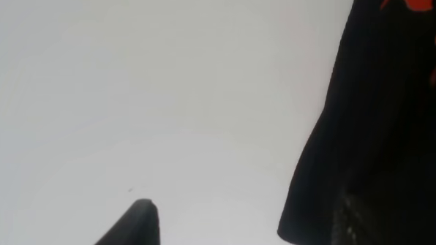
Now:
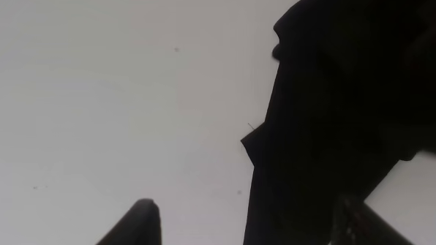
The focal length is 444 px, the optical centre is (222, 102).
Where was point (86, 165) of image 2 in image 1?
[182, 168]
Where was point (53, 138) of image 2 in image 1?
[131, 138]
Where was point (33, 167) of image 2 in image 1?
[118, 180]
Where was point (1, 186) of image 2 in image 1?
[88, 212]
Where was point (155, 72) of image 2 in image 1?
[241, 11]
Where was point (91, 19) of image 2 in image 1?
out of view
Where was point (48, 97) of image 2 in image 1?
[111, 84]
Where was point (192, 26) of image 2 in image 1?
out of view
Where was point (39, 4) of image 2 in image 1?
out of view
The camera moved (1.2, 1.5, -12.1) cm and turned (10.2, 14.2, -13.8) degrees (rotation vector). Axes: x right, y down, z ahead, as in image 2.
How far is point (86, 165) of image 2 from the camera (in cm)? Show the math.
In image 1: (182, 168)
Lens distortion: small
Without the rotation = (182, 168) rotated by (-10.2, -14.2, 13.8) degrees = (36, 231)
Disparity in y = 231 − 165 = 66 px
Pixels from centre = 231 − 102 = 129 px
Depth = (focal length × move down − pixels from centre × move ahead) ÷ disparity = (444 × 1.5 − 129 × (-12.1)) ÷ 66 = (666 − (-1560.9)) ÷ 66 = 2226.9 ÷ 66 = 33.7 cm
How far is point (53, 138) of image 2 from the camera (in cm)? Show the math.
In image 1: (131, 138)
Lens distortion: small
Without the rotation = (131, 138) rotated by (-10.2, -14.2, 13.8) degrees = (-13, 186)
Disparity in x = -13 − 53 = -66 px
Pixels from centre = -13 − 222 = -235 px
Depth = (focal length × move right − pixels from centre × move ahead) ÷ disparity = (444 × 1.2 − (-235) × (-12.1)) ÷ (-66) = (532.8 − 2843.5) ÷ (-66) = -2310.7 ÷ (-66) = 35.0 cm
